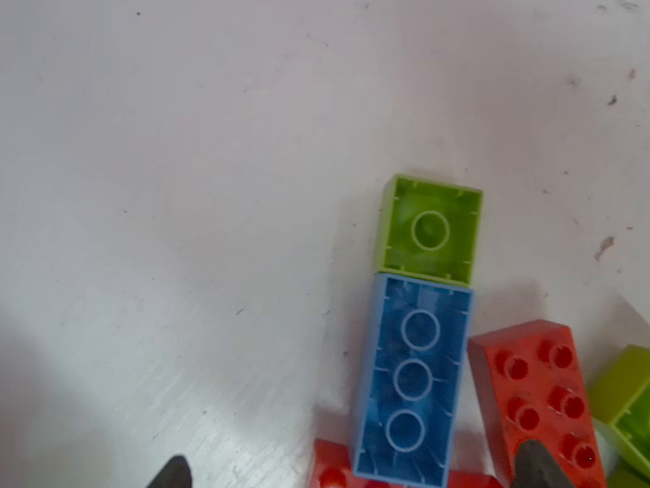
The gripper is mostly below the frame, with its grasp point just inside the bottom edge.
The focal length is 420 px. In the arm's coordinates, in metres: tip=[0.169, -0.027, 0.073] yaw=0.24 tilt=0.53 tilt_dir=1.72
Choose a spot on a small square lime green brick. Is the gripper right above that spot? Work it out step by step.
Small square lime green brick: pixel (431, 212)
Where the gripper would land: (302, 396)
Gap right in the image ≈ 0.045 m
Gap up in the image ≈ 0.064 m
Image right, in the arm's axes = (cos(yaw), sin(yaw)) = (cos(0.24), sin(0.24)) = (0.971, 0.238)
Image up, in the arm's axes = (-sin(yaw), cos(yaw)) = (-0.238, 0.971)
Move = gap right × image right + gap up × image up = 0.045 × (0.971, 0.238) + 0.064 × (-0.238, 0.971) = (0.028, 0.073) m
Goal = tip + move = (0.169, -0.027) + (0.028, 0.073) = (0.197, 0.046) m
Distance to move = √(0.028² + 0.073²) = 0.078 m
Lined up (within 0.02 m)? 0.078 ≥ 0.02, so no
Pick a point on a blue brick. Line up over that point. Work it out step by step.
Blue brick: pixel (419, 311)
Where the gripper would land: (302, 396)
Gap right in the image ≈ 0.039 m
Gap up in the image ≈ 0.032 m
Image right, in the arm's axes = (cos(yaw), sin(yaw)) = (cos(0.24), sin(0.24)) = (0.971, 0.238)
Image up, in the arm's axes = (-sin(yaw), cos(yaw)) = (-0.238, 0.971)
Move = gap right × image right + gap up × image up = 0.039 × (0.971, 0.238) + 0.032 × (-0.238, 0.971) = (0.030, 0.040) m
Goal = tip + move = (0.169, -0.027) + (0.030, 0.040) = (0.199, 0.013) m
Distance to move = √(0.030² + 0.040²) = 0.050 m
Lined up before the move (within 0.02 m)? 0.050 ≥ 0.02, so no
